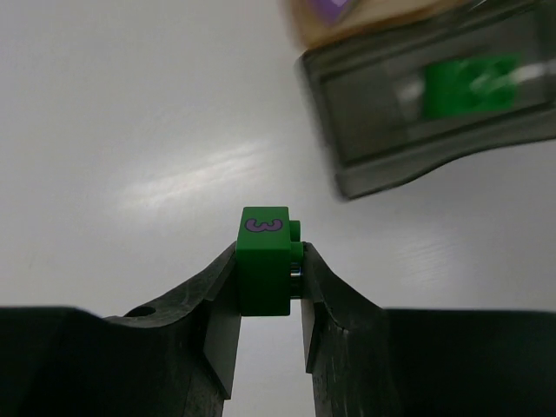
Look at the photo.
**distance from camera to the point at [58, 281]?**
29.6 cm

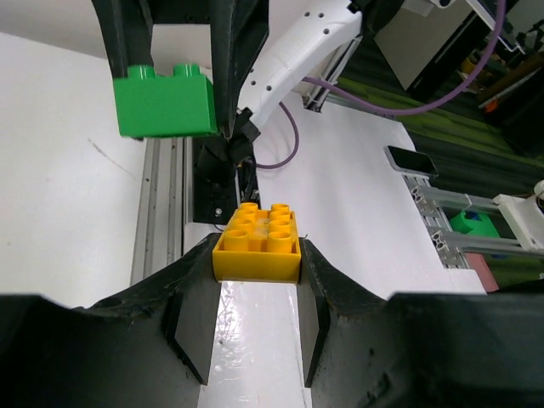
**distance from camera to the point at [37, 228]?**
40.6 cm

